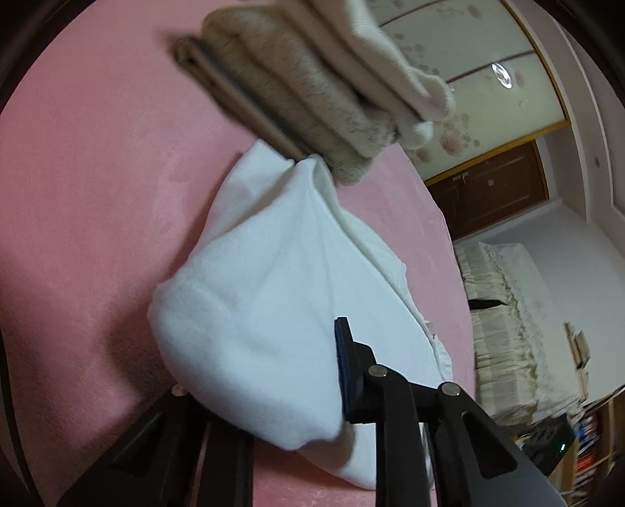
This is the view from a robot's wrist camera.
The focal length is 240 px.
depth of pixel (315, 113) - 0.170 m
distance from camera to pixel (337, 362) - 0.090 m
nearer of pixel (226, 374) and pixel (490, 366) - Pixel (226, 374)
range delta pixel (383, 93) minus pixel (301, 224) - 0.027 m
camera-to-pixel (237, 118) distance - 0.166 m
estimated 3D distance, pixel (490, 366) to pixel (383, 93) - 1.386 m
